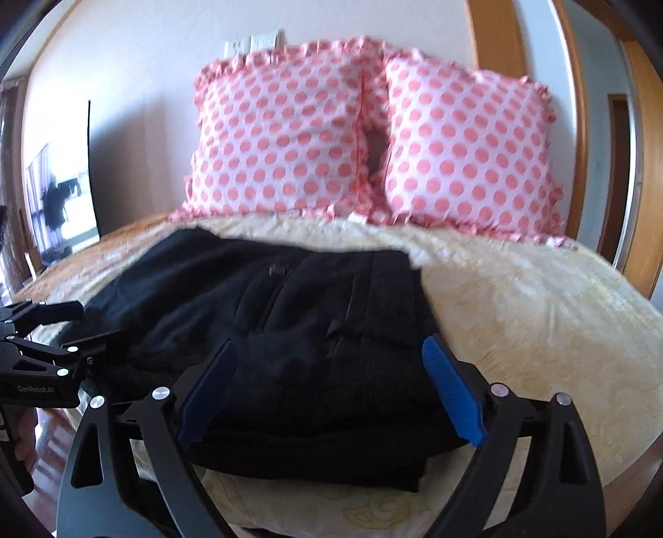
Query: How far away does pixel x=346, y=83 sit from the point where this was shot? In millimeters, please. Roughly is fine. Reply in plain English.
Result: Somewhere near 444 mm.
Query: Can you tell me which is farther away, pixel x=405, y=446 or pixel x=294, y=316? Reply in plain English.
Result: Pixel x=294, y=316 is further.
Query: Estimate the extra distance from the camera to pixel x=431, y=198 compared with pixel x=529, y=333. In millimeters, please. Roughly is fine. Reply in plain English.
Result: Something like 269 mm.
Query: Between pixel x=346, y=83 and pixel x=405, y=446, how far is it? In millimeters, please. Roughly is fine. Reply in plain English.
Result: Looks like 596 mm.
Query: Report the depth value at pixel x=476, y=170. In millimeters, please. Roughly is fine. Reply in plain English.
Result: Pixel x=476, y=170 sits about 387 mm away.
Query: does the camera sit more than 700 mm from pixel x=286, y=104
Result: Nope.
Query: For the log: distance between pixel x=431, y=198 and pixel x=529, y=333? In millimeters, please. Roughly is fine. Reply in plain English.
Result: Roughly 328 mm in a straight line.
Query: How long would a straight line from pixel x=286, y=104 to pixel x=294, y=316 be? In millimeters, please. Roughly is fine. Reply in plain English.
Result: About 500 mm apart.
